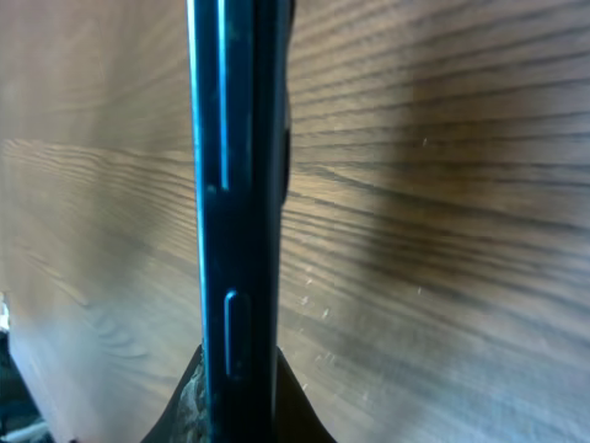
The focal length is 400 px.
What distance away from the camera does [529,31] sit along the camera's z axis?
0.427ft

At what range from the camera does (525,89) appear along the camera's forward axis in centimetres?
13.2

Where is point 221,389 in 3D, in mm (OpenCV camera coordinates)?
(-11, 25, 60)

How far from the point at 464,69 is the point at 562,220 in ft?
0.192

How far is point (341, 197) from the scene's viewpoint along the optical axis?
18.0 centimetres

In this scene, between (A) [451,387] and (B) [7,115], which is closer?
(A) [451,387]

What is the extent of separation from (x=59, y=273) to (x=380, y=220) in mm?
450

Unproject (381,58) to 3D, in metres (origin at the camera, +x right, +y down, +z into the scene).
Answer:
(0.034, -0.065, 0.164)

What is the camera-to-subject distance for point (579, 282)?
0.126 metres

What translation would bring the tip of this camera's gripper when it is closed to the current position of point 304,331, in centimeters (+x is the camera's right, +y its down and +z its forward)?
(1.5, 2.0, 10.4)

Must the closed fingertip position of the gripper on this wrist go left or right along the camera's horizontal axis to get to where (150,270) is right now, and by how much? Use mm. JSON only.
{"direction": "left", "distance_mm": 103}

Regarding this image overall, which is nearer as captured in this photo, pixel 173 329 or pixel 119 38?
pixel 173 329

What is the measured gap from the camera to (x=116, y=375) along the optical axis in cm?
36.0

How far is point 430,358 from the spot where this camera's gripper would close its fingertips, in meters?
0.089

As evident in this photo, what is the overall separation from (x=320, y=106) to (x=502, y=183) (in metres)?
0.084

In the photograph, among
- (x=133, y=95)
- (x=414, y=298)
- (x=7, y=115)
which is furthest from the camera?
(x=7, y=115)

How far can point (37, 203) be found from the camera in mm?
528

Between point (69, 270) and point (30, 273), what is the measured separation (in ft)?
0.657

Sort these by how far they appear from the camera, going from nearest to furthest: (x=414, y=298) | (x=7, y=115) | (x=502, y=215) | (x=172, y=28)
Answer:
(x=502, y=215) < (x=414, y=298) < (x=172, y=28) < (x=7, y=115)

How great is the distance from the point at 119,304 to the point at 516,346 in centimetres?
31.3

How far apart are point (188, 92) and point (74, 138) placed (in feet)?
0.751

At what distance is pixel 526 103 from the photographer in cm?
13.2

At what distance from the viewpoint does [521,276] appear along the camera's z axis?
135 mm

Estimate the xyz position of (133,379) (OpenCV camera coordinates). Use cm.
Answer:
(-14.1, 13.8, 33.5)

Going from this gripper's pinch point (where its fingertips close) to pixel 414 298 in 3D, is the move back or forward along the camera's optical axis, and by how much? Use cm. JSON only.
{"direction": "forward", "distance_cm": 6.5}

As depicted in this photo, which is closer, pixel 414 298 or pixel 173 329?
pixel 414 298

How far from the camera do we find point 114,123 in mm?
336
